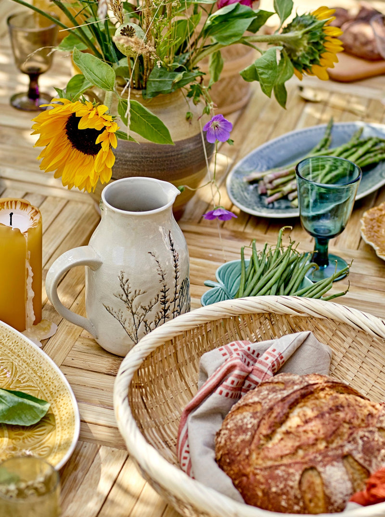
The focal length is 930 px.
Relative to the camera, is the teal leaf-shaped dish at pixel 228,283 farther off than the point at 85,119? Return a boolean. true
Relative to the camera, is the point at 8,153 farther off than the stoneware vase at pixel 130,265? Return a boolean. true
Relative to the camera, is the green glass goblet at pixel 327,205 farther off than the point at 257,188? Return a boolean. false
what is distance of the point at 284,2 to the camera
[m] around 1.233 m
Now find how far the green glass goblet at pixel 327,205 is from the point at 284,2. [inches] around 10.9 in
